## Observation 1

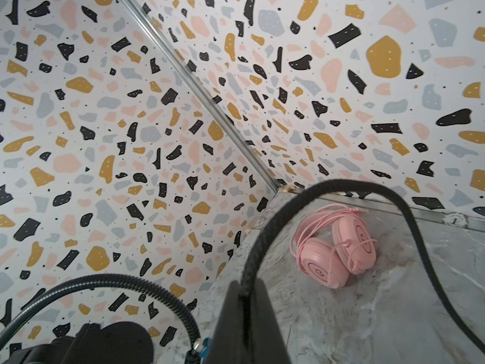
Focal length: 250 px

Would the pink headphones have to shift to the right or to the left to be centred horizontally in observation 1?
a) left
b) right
a

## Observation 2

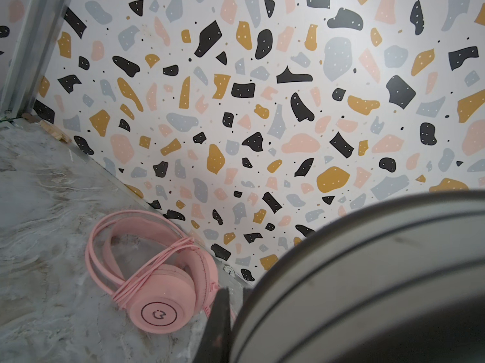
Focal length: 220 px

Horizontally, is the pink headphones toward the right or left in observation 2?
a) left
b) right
a

